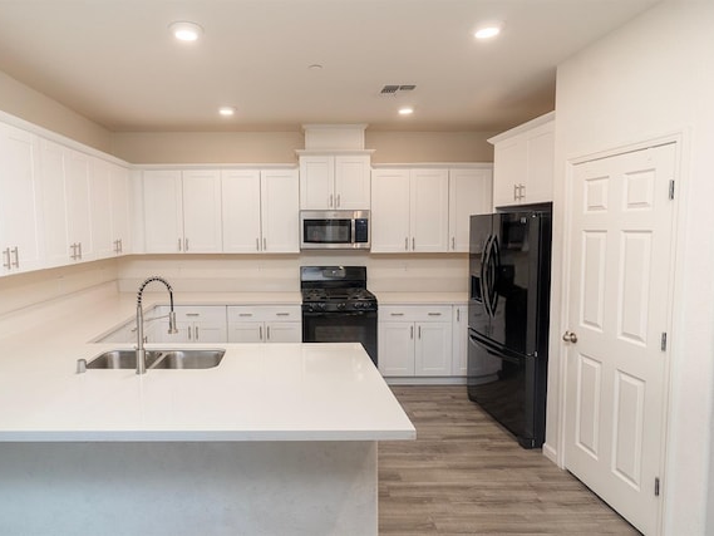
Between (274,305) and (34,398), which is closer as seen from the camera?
(34,398)

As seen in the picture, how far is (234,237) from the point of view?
4.59 meters

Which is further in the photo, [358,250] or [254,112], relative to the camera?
[358,250]

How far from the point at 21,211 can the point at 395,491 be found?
2724mm

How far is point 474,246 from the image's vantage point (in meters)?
3.84

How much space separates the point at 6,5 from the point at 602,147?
315 cm

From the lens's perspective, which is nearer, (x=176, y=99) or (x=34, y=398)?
(x=34, y=398)

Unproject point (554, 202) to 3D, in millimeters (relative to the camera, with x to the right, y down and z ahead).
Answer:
(1306, -434, 2976)

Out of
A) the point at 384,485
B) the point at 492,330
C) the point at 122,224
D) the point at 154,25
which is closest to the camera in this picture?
the point at 154,25

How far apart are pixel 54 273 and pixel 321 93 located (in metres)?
2.61

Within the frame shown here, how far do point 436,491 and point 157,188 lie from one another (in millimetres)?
3785

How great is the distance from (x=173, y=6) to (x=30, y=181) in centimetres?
138

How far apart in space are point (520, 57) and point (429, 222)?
2.07 metres

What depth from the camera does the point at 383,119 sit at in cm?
436

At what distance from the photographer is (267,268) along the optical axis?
4.95m

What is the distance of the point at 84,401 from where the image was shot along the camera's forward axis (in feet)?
5.75

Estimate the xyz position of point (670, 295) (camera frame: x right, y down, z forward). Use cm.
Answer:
(145, 13, 209)

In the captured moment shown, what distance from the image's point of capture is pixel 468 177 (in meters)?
4.63

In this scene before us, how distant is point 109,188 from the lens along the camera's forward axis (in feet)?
12.8

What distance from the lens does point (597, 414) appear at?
260 cm

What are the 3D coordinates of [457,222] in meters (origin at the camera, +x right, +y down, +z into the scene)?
(1.05, -0.47, 4.67)

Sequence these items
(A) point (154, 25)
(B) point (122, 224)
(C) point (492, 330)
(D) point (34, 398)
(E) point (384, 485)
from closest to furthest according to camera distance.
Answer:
(D) point (34, 398) < (A) point (154, 25) < (E) point (384, 485) < (C) point (492, 330) < (B) point (122, 224)

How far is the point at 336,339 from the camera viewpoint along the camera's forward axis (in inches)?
169
